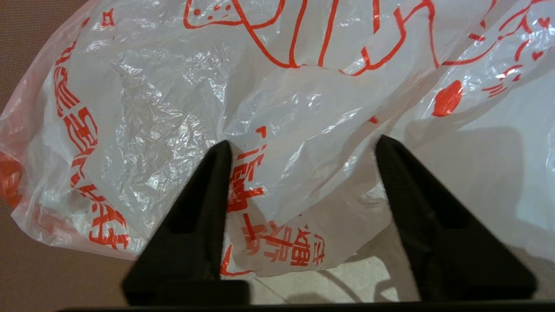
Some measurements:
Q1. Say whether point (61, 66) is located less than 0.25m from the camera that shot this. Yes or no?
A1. yes

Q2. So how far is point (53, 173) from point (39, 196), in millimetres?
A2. The estimated distance from point (39, 196) to point (53, 173) is 17mm.

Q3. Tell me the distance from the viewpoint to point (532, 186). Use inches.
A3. The depth of point (532, 186) is 7.1in.

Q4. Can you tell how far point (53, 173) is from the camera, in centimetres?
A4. Point (53, 173) appears at a camera distance of 18.0cm.

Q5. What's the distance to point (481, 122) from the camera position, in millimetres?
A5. From the viewpoint of this photo, point (481, 122) is 196mm away.

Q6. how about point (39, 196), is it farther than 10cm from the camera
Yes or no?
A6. yes

